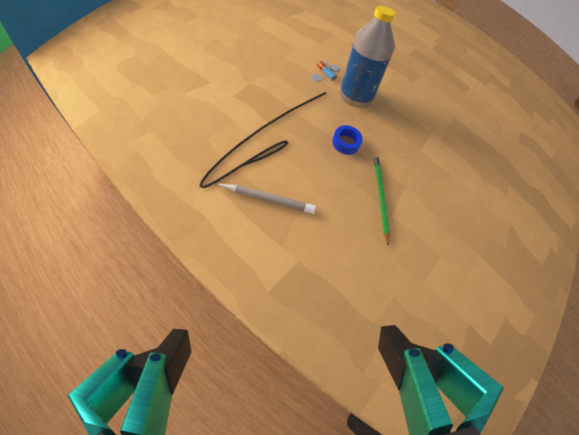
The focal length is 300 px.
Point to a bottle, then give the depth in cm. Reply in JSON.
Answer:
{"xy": [368, 59], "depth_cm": 41.9}

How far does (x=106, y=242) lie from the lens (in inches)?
40.81

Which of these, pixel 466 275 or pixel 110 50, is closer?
pixel 466 275

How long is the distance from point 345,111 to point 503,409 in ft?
1.937

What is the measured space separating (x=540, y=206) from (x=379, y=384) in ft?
1.643

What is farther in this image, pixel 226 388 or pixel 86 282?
pixel 86 282

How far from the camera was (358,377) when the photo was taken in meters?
0.348

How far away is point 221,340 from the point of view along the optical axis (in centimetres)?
94.7

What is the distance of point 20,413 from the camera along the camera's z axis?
0.700 m

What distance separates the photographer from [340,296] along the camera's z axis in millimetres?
390

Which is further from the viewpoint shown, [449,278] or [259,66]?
[259,66]

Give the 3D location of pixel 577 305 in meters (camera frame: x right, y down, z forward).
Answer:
(1.610, 0.492, 1.073)

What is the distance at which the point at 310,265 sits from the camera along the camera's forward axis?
1.323ft

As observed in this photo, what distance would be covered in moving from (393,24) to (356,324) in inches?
29.92

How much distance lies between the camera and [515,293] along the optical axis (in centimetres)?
40.6

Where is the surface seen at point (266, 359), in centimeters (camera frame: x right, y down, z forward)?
(-7.8, 47.9, 93.4)

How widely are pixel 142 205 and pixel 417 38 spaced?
0.768 meters

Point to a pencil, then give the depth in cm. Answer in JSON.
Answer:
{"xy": [382, 199], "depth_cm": 44.1}

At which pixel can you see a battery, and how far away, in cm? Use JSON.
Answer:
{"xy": [326, 70], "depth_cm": 54.0}

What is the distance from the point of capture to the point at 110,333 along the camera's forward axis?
90.8 centimetres

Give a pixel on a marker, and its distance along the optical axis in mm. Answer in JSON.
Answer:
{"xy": [270, 197], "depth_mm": 424}
